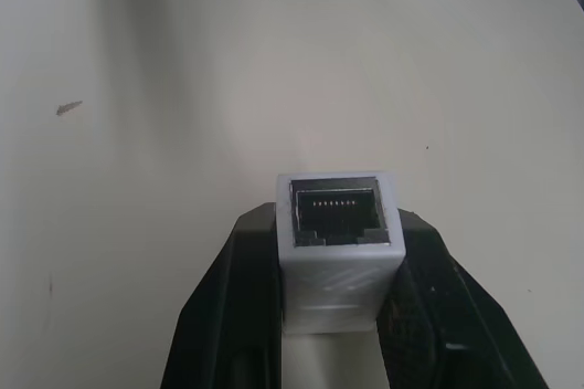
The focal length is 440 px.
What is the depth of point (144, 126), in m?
0.120
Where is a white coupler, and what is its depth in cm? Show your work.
Position in the image: (333, 254)
Edge pixels: (278, 255), (405, 248)
Size in the image = √((405 − 278)² + (255 − 248)²) = 127 px
Physical size ≈ 2.1 cm
Distance from the camera = focal length × physical size / size in the image = 440 × 2.1 / 127 = 7.3 cm
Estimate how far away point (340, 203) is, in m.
0.078
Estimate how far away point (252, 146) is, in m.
0.118
